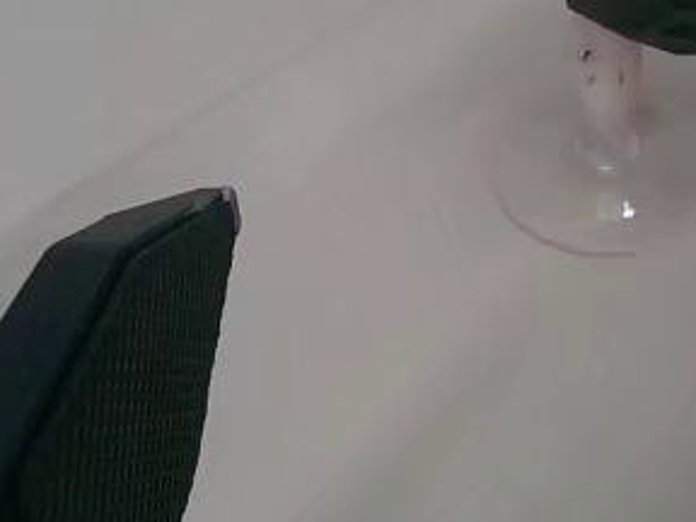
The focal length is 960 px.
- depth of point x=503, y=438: 22.1 centimeters
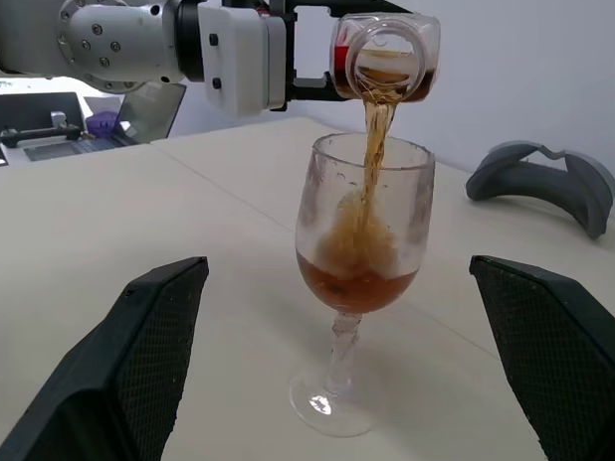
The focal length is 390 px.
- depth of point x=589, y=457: 6.4 centimeters
